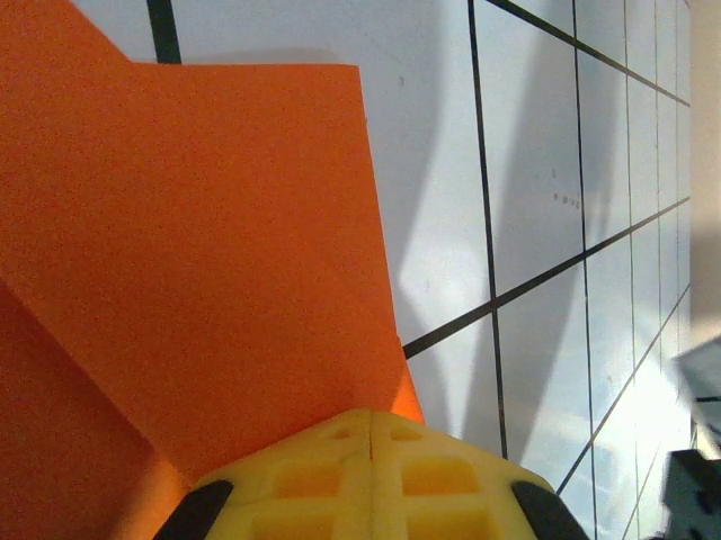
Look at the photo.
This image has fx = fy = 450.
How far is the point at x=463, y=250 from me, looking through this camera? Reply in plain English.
Estimated at 5.3 inches.
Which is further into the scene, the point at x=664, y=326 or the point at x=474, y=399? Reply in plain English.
Farther: the point at x=664, y=326
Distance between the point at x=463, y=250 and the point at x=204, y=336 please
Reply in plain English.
~3.5 inches
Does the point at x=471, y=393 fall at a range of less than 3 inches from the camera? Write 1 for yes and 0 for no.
0
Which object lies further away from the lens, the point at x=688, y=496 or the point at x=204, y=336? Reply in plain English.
The point at x=688, y=496 is the farther one.
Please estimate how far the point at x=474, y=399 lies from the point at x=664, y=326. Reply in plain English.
About 13.6 inches, straight-line.
